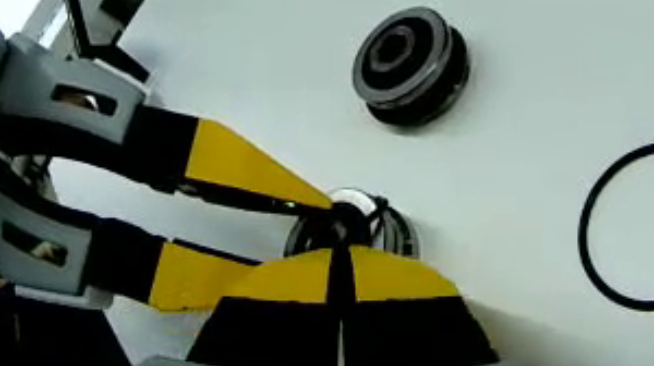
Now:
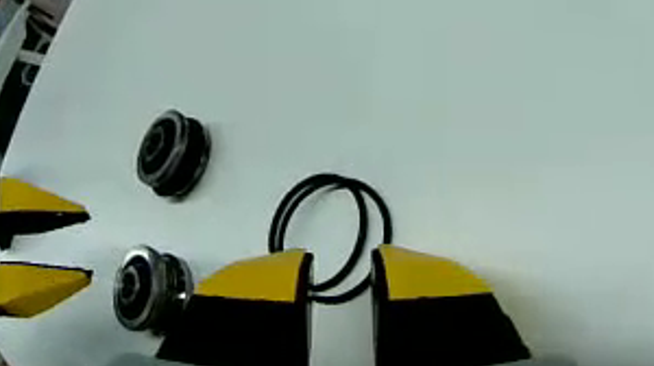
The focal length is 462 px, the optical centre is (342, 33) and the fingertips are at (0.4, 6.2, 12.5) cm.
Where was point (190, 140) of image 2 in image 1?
[451, 58]
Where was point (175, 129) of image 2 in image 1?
[432, 37]
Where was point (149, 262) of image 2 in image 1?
[365, 214]
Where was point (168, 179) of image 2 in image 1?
[409, 103]
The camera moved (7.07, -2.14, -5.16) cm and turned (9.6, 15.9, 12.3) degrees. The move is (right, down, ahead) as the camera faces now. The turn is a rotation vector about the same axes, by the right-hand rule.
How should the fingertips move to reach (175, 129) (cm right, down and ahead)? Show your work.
Same point in image 1: (432, 37)
Lens distortion: too large to triangulate
Depth by eye: about 21.4 cm
Right of the camera: about -8.2 cm
Down from the camera: about 4.7 cm
Offset = (right, down, depth) - fingertips = (-8.2, 4.7, 21.4) - (0.4, 6.2, 12.5) = (-8.6, -1.5, 8.9) cm
Between the fingers? no
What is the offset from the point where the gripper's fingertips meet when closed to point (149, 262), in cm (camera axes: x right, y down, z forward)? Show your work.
Same point in image 1: (365, 214)
Lens distortion: too large to triangulate
Depth by eye: about 16.8 cm
Right of the camera: about -8.3 cm
Down from the camera: about 9.8 cm
Offset = (right, down, depth) - fingertips = (-8.3, 9.8, 16.8) - (0.4, 6.2, 12.5) = (-8.7, 3.6, 4.3) cm
Between the fingers? no
